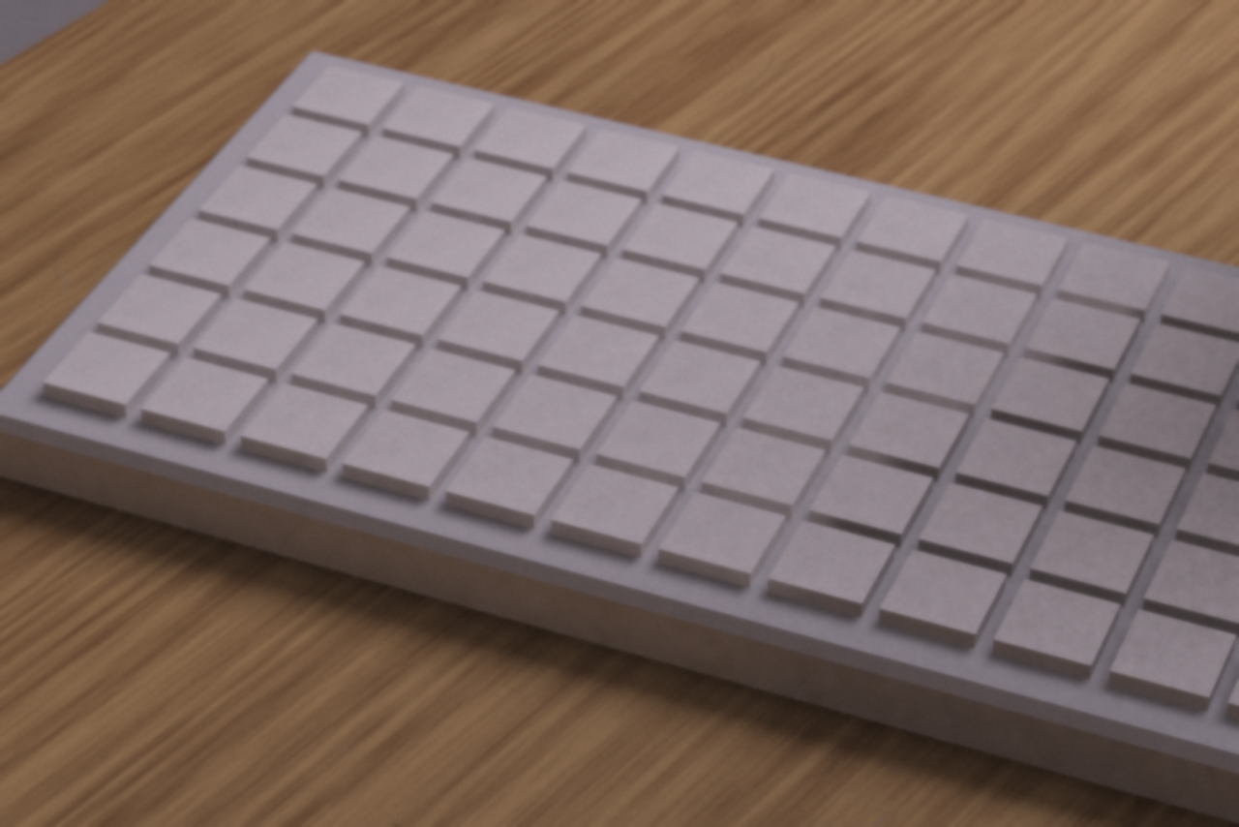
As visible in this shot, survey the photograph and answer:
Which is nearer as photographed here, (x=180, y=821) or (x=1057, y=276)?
(x=180, y=821)

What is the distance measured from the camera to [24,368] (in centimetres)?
64.4

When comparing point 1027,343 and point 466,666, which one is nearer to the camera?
point 466,666

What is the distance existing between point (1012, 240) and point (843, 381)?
51 mm

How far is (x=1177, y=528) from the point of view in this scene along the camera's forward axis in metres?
0.607

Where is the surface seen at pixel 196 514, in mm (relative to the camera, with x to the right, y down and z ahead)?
(-71, 17, 626)

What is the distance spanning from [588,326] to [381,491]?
0.055 meters

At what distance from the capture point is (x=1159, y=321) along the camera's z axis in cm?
65.8

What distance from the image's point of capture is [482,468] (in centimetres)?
61.8

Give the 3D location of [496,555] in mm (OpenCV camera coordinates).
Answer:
(-20, 23, 606)

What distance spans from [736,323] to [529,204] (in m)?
0.054

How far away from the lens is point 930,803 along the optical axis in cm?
57.9

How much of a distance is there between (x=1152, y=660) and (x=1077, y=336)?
8.6cm

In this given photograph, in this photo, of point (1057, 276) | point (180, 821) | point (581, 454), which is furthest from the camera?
point (1057, 276)

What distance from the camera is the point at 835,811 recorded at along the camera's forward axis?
1.895ft

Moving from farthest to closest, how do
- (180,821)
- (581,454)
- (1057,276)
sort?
1. (1057,276)
2. (581,454)
3. (180,821)

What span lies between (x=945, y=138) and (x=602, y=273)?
95 mm

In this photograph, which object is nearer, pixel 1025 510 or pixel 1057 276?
pixel 1025 510

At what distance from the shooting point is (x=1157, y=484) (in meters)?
0.616

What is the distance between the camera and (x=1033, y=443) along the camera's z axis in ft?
2.049

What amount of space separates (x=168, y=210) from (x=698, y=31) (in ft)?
0.435

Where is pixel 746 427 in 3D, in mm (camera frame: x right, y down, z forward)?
(22, 2, 631)

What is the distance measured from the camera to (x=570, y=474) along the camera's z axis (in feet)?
2.037
